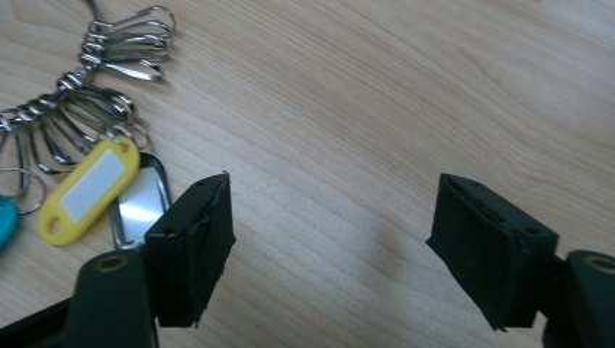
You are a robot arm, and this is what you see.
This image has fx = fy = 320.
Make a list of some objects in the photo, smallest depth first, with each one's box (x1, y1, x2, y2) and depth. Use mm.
yellow key tag: [38, 136, 139, 245], 120 mm
black silver keychain tag: [109, 152, 170, 249], 123 mm
silver metal hook: [38, 94, 97, 154], 131 mm
silver metal hook: [28, 100, 75, 165], 132 mm
silver metal hook: [80, 54, 164, 83], 145 mm
silver metal hook: [83, 33, 171, 62], 147 mm
silver metal hook: [86, 20, 173, 44], 150 mm

